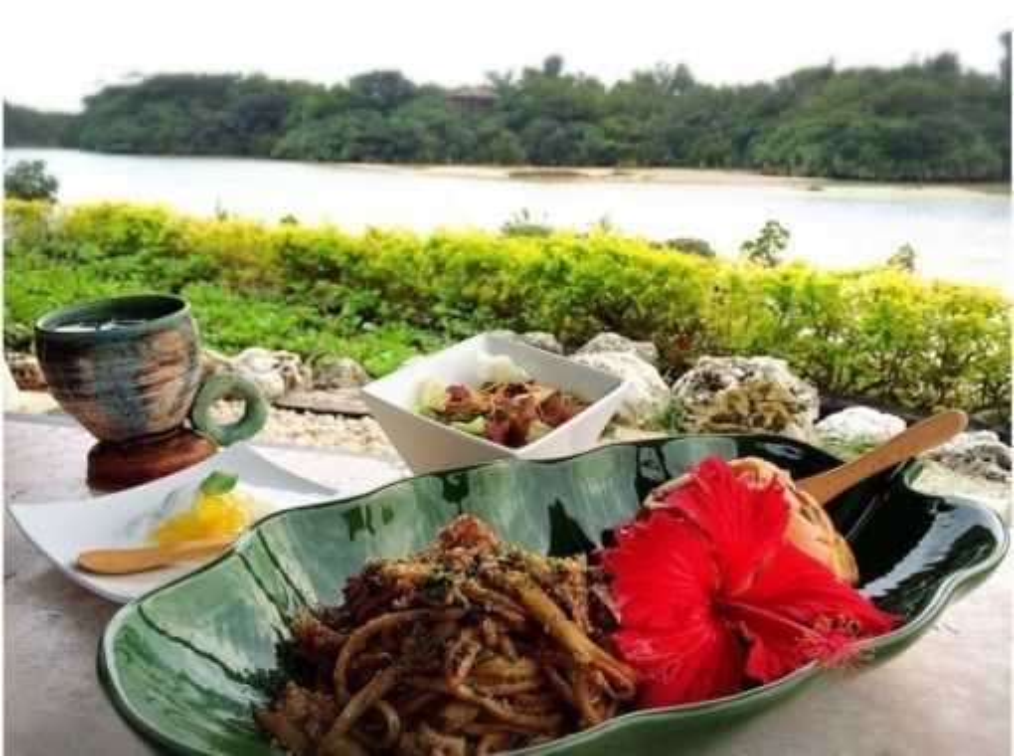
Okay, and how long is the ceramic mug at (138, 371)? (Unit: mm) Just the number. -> 132
